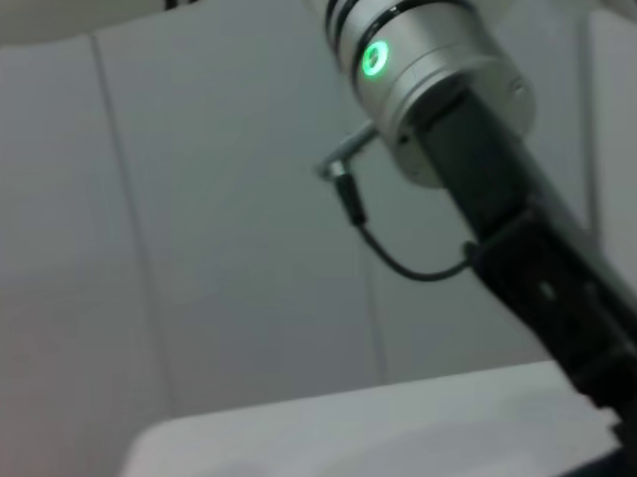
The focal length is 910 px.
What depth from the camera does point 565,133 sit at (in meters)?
1.393

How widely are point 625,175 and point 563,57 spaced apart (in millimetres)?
226

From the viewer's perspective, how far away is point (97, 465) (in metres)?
1.670

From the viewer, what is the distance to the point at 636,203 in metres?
1.212

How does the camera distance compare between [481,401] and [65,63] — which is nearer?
[481,401]

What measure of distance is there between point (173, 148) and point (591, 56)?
653mm

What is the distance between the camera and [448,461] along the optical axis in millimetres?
622

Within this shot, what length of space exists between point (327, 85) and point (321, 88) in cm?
1.0

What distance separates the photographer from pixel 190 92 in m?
1.411

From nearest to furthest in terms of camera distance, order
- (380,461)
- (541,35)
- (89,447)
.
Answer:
(380,461)
(541,35)
(89,447)

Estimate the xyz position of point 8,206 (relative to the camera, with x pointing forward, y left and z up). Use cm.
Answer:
(150.1, 49.4, 5.2)

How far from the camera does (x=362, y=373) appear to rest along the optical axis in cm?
156.7

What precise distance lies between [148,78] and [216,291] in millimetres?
366

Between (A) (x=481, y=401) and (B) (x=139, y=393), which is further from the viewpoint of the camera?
(B) (x=139, y=393)

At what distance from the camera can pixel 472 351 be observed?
1536 mm

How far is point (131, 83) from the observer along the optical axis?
55.63 inches

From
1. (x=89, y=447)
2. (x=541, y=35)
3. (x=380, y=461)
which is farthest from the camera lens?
(x=89, y=447)

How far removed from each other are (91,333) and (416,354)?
0.550 meters

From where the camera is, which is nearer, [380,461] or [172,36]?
[380,461]

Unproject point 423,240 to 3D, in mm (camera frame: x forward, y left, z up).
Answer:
(1469, -171, -3)

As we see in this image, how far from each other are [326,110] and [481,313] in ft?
1.407

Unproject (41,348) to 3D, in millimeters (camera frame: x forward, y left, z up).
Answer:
(1592, 467, -185)

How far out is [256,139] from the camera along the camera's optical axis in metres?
1.430
